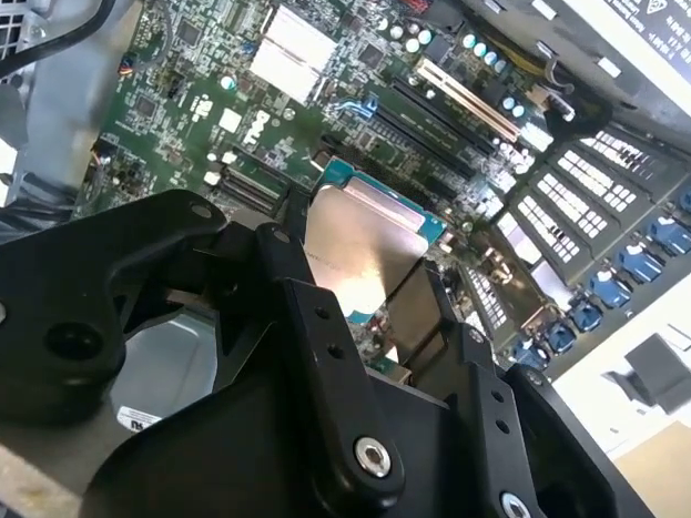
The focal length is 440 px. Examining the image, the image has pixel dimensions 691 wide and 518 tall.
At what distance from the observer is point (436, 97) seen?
301mm

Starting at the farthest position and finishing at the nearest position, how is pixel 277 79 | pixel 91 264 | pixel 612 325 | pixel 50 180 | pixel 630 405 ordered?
pixel 630 405, pixel 50 180, pixel 277 79, pixel 612 325, pixel 91 264

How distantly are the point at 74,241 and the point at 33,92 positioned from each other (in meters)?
0.316

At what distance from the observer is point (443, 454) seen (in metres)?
0.078

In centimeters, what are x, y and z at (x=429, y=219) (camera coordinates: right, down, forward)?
(2.8, -1.3, 14.4)

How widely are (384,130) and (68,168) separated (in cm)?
24.7

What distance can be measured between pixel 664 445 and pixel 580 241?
2.277m

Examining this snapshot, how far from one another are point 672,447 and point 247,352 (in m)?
2.516

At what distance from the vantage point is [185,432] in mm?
62

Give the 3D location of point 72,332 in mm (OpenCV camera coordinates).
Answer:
(-40, 11, 63)

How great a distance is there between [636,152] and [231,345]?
26.3 cm

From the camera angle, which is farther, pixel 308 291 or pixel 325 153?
pixel 325 153

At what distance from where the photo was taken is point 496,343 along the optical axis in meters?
0.286

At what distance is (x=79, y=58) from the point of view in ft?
0.982

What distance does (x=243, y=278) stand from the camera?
0.347ft

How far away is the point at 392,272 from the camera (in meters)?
0.152

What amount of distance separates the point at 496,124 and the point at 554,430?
0.798 ft

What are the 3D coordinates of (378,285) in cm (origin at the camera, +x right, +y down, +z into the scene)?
(1.2, 0.9, 15.5)

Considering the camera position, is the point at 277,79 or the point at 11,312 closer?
the point at 11,312

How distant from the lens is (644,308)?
0.215 m

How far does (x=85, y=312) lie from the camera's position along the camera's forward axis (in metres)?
0.065

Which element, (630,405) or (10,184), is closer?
(10,184)

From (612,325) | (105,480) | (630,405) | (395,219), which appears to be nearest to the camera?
(105,480)
